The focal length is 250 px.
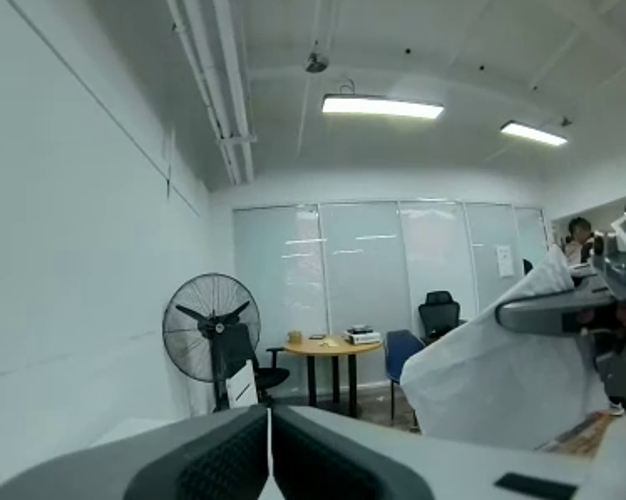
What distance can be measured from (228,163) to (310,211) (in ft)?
3.88

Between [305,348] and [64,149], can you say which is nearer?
[64,149]

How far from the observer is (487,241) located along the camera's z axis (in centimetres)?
357.2

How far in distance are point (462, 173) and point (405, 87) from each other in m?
1.63

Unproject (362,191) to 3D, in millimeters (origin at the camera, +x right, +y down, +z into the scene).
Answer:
(666, -784, 3403)

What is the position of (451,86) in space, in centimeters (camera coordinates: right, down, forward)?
(177.8, -205.6, 281.2)

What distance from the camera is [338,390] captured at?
2555 millimetres

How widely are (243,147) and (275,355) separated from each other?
221.1 centimetres

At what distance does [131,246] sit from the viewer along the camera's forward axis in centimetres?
110.7

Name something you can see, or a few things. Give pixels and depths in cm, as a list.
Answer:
- paper (486, 375): 20.0 cm

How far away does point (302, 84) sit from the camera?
2.70 metres

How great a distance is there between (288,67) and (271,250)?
2.09 meters

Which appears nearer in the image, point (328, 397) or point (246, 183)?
point (328, 397)

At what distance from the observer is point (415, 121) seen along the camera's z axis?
3.64 metres

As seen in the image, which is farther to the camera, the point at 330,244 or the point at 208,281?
the point at 330,244

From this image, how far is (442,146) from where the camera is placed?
3.74m

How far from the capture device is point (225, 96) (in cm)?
175.1

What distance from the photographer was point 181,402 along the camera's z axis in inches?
55.55
